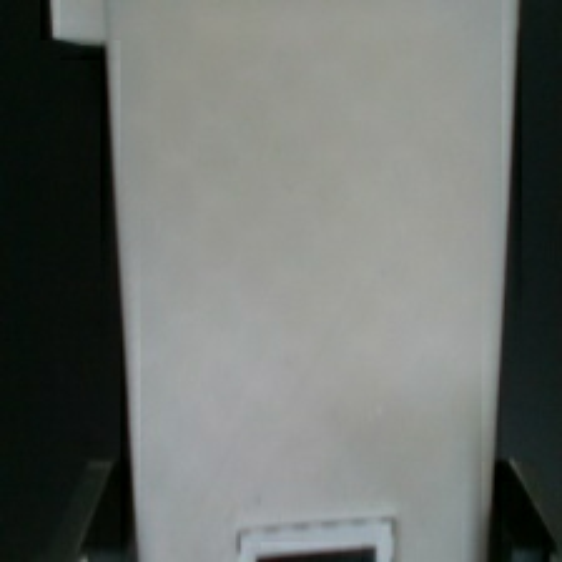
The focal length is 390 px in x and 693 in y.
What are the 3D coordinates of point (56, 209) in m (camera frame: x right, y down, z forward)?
(-0.126, -0.021, 0.220)

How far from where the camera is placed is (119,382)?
0.772ft

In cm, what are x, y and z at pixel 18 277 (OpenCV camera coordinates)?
(-15.1, 0.0, 22.5)

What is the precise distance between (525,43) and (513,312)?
86 millimetres

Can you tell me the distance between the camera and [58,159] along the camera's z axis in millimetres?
216

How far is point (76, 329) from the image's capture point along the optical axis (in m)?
0.230

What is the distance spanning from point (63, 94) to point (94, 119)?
17 mm

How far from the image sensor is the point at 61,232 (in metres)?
0.222

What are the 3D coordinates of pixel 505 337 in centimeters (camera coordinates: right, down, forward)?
(13.2, 2.1, 23.8)

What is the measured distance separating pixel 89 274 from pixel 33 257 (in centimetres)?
3.1

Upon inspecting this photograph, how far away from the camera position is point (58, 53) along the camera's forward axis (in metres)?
0.209

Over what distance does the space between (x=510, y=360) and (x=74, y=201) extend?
259 millimetres

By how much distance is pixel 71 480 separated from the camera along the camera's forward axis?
0.798ft

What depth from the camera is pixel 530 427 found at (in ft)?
0.811

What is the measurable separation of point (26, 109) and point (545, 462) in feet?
1.072

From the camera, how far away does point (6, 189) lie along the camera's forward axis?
0.218 m

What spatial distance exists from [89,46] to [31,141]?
0.044 metres

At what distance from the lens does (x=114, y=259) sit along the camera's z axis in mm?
225
